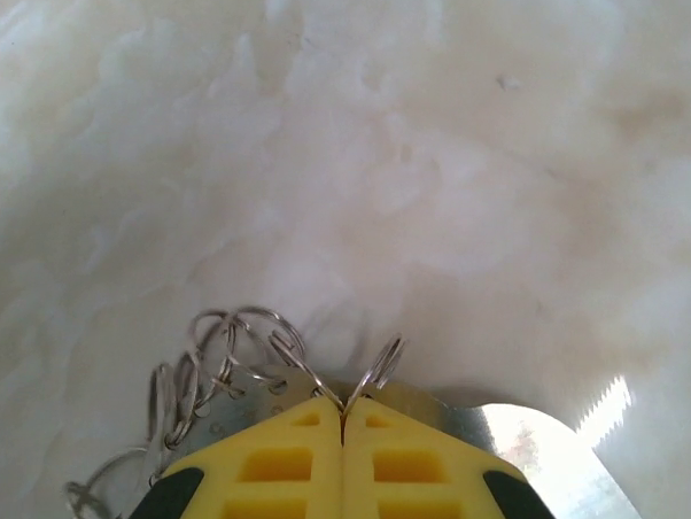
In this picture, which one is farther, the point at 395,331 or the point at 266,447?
the point at 395,331

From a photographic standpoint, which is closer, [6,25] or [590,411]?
[590,411]

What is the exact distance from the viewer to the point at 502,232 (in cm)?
11.6

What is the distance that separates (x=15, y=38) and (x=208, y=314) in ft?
0.350

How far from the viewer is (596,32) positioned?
12.2 cm

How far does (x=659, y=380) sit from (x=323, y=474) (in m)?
0.090

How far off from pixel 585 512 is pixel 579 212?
0.071m

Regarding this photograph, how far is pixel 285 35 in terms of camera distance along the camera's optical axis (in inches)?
5.08

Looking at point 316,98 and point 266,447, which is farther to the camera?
point 316,98

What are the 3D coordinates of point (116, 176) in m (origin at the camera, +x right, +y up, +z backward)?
(-0.065, 0.024, -0.127)

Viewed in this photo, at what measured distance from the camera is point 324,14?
129mm

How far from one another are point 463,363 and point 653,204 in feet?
0.207

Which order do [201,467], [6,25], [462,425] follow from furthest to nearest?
[6,25], [462,425], [201,467]

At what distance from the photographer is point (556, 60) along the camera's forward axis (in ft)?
0.399

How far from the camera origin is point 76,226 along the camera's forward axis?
0.412 feet

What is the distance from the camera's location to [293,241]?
120 mm

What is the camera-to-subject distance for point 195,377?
0.117 metres

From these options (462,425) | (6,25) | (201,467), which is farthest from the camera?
(6,25)

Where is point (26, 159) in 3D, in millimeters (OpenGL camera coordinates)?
(-94, 29, -130)

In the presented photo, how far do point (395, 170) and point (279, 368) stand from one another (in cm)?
6.0

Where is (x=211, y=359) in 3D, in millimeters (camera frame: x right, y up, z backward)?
(-35, -26, -117)

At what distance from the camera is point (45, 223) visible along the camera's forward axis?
0.415 feet

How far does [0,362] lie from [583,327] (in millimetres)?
154
